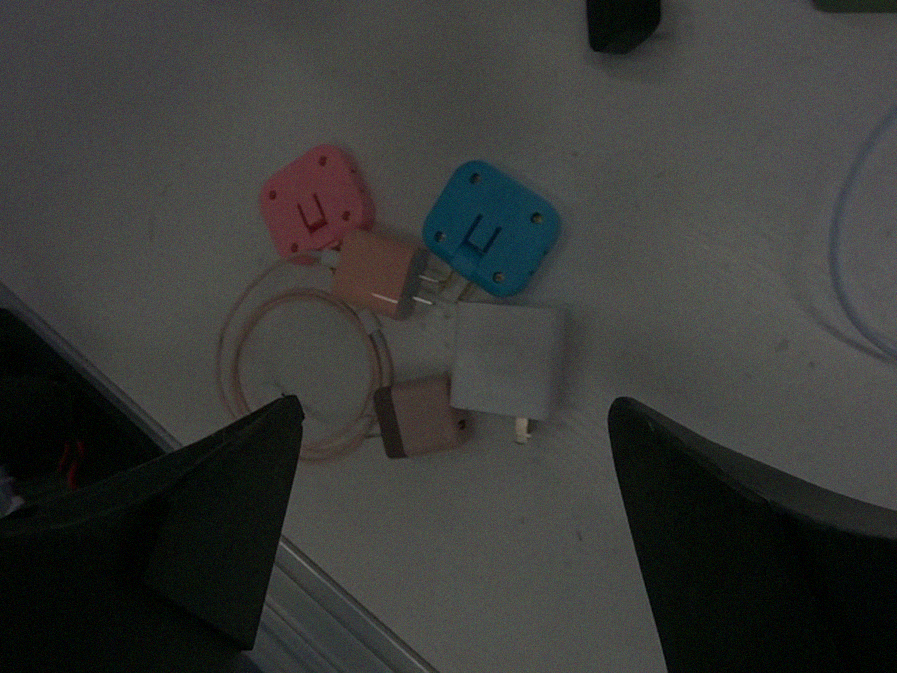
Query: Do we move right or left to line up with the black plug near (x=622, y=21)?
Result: Right.
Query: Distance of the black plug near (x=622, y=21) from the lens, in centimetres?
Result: 24.1 centimeters.
